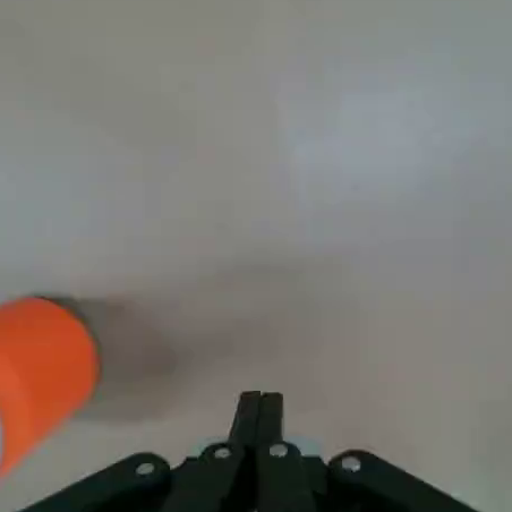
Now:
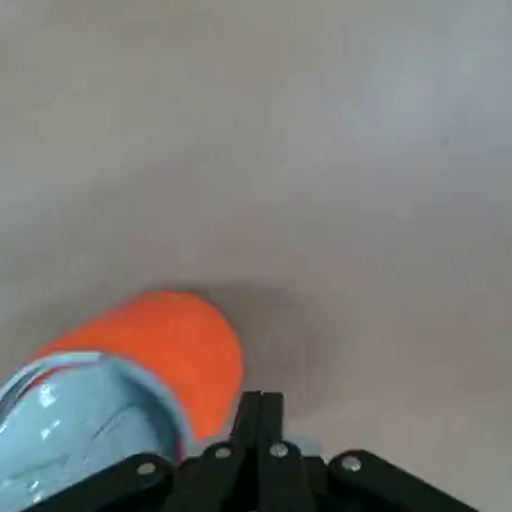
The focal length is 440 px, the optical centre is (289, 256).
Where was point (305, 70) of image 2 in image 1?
[182, 149]
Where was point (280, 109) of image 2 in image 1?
[158, 177]
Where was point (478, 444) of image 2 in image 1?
hidden
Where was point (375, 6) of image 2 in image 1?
[245, 107]
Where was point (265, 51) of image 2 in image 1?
[152, 128]
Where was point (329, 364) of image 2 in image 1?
[173, 388]
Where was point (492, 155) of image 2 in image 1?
[325, 243]
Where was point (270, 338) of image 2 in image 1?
[128, 359]
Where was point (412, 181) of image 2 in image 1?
[258, 253]
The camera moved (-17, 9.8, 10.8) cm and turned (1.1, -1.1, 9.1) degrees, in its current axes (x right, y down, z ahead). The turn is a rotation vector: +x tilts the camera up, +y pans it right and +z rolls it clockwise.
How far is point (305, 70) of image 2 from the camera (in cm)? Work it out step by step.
Match in image 1: (182, 149)
Lens distortion: small
With the camera's turn undone = (182, 149) rotated by (-1.1, 1.1, -9.1) degrees = (177, 176)
Disparity in x = 177 - 305 = -128 px
Pixels from centre = 177 - 289 = -112 px
Depth = (focal length · move right - pixels from centre · move ahead) / disparity = (440 · (-17) - (-112) · 10.8) / (-128) = (-7480 - (-1209.6)) / (-128) = -6270.4 / (-128) = 49.0 cm
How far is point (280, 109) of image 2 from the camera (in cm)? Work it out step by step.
Match in image 1: (158, 177)
Lens distortion: small
With the camera's turn undone = (158, 177) rotated by (-1.1, 1.1, -9.1) degrees = (157, 207)
Disparity in x = 157 - 280 = -123 px
Pixels from centre = 157 - 289 = -132 px
Depth = (focal length · move right - pixels from centre · move ahead) / disparity = (440 · (-17) - (-132) · 10.8) / (-123) = (-7480 - (-1425.6)) / (-123) = -6054.4 / (-123) = 49.2 cm
